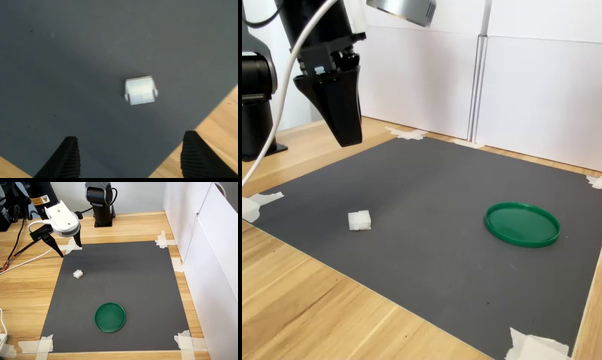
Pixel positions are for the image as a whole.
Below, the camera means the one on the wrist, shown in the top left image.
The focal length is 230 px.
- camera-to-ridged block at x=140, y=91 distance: 20 centimetres
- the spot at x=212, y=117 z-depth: 22 centimetres
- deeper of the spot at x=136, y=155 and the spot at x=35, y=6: the spot at x=136, y=155
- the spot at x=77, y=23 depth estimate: 20 centimetres
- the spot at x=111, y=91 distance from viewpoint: 22 centimetres
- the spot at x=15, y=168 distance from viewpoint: 23 centimetres
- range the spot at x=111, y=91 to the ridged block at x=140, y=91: 3 centimetres
